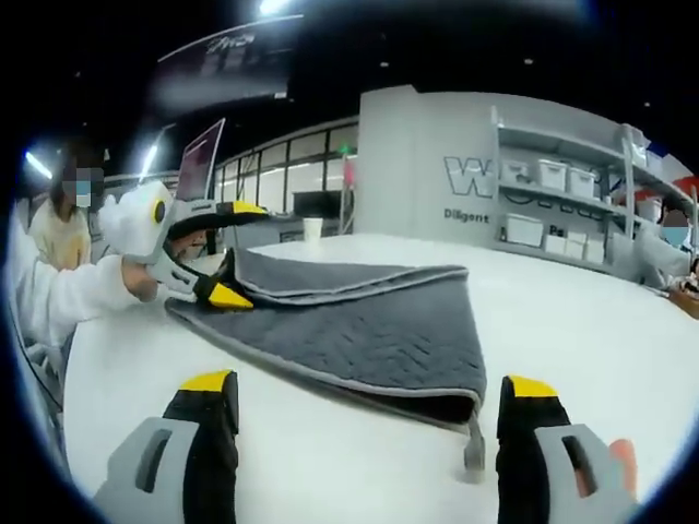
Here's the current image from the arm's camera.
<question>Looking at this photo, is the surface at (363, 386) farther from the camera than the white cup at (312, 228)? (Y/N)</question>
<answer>N</answer>
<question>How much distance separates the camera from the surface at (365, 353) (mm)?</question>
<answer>Its depth is about 168mm.</answer>
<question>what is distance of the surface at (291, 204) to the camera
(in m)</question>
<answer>The surface at (291, 204) sits about 4.201m away.</answer>
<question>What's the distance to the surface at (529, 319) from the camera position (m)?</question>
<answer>0.252m or so.</answer>
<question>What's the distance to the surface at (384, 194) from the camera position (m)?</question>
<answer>Its depth is about 2.726m.</answer>
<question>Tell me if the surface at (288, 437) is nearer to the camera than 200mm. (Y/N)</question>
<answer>Y</answer>
